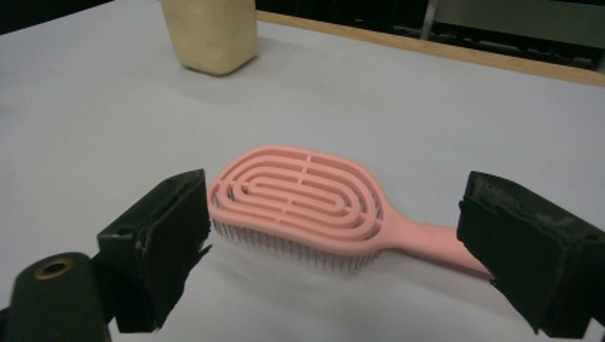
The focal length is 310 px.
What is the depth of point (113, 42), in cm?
44.9
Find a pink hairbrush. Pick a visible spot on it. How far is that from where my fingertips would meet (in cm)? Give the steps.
Where the fingertips would meet: at (326, 188), depth ≈ 11.2 cm
Pink hairbrush: at (298, 203), depth ≈ 18.6 cm
Ahead = object depth − fingertip depth = 18.6 − 11.2 = 7.4 cm
Right of the fingertips ≈ -1.1 cm
Down from the fingertips ≈ 1.3 cm
Distance = √(ahead² + right² + down²) = √(7.4² + (-1.1)² + 1.3²) = 7.6 cm
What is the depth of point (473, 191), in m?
0.084
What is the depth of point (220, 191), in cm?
19.5
